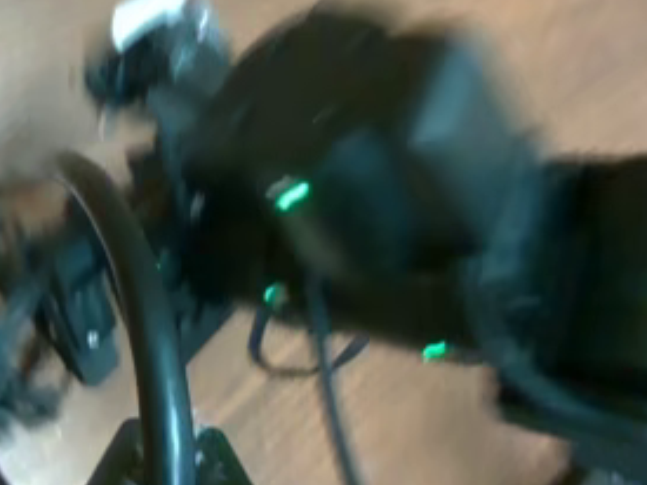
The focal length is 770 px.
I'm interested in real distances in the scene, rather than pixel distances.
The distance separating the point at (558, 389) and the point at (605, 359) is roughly 1.7 cm.
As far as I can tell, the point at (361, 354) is 52.4 cm from the camera.
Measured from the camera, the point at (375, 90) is 19.4 cm away.
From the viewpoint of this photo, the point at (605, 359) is 21.0 cm away.
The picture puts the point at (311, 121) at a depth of 19.7 cm.
